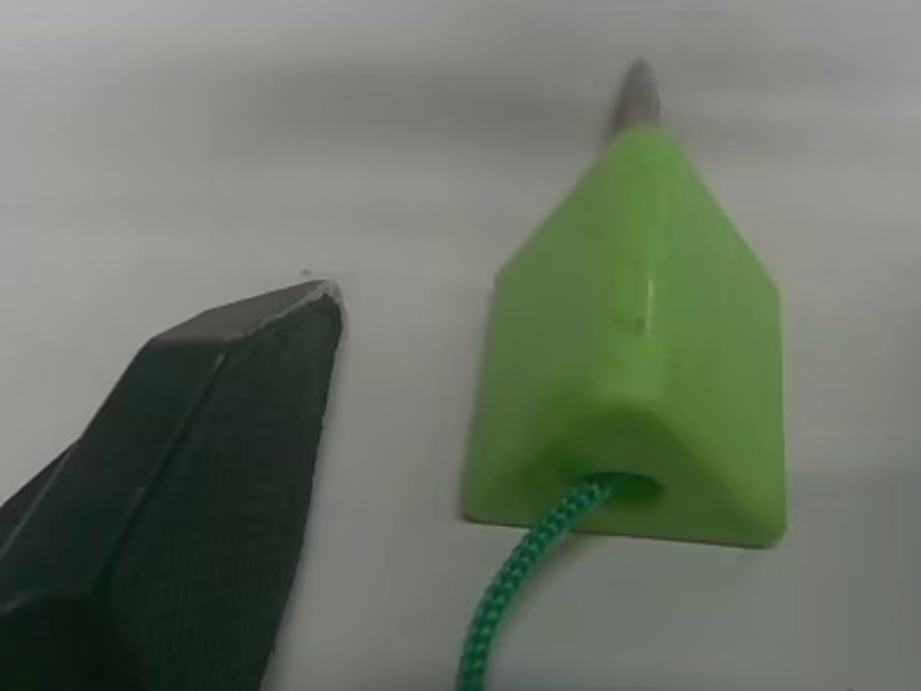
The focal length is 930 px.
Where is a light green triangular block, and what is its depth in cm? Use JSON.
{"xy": [630, 363], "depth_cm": 7.3}
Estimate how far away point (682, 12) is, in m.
0.13
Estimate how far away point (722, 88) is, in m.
0.12
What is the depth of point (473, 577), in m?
0.08
